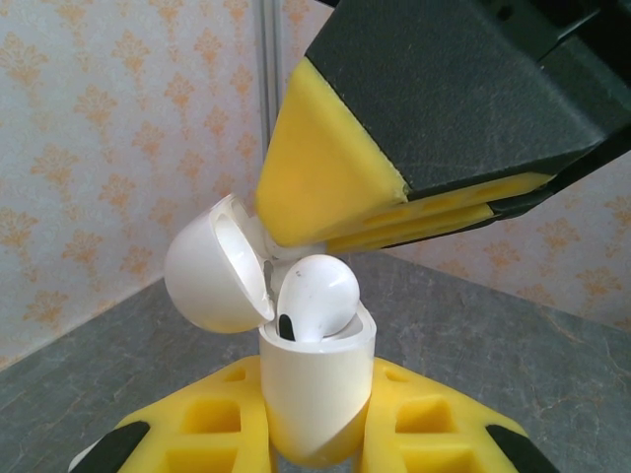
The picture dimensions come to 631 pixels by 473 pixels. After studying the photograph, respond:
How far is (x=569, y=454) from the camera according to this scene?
0.392 meters

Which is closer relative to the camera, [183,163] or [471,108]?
[471,108]

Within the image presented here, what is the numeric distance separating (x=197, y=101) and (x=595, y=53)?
26.09 inches

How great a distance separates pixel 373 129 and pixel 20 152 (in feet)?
1.779

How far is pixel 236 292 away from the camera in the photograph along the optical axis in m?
0.074

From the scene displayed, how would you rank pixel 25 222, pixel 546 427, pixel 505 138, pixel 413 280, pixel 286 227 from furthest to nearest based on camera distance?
pixel 413 280
pixel 25 222
pixel 546 427
pixel 286 227
pixel 505 138

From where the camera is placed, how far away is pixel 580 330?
548 mm

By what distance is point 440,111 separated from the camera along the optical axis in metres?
0.069

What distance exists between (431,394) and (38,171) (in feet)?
1.853

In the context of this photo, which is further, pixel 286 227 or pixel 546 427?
pixel 546 427

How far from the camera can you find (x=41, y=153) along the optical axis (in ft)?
1.589

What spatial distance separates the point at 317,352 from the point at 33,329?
2.014ft

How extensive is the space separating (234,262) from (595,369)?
0.582 m

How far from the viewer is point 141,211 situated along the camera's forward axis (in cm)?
62.6

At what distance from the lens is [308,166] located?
0.081 m

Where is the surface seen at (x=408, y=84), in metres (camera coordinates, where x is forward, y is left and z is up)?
(0.071, -0.018, 0.028)

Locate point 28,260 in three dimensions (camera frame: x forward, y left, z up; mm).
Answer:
(504, 371, -31)

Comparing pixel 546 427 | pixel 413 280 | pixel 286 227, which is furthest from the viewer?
pixel 413 280

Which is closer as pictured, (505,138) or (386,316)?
(505,138)

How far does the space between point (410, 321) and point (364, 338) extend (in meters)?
0.523

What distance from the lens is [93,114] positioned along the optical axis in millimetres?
522

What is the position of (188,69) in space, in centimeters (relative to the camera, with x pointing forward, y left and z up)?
(62.3, 19.7, 27.1)

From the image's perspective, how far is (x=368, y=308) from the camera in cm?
59.1
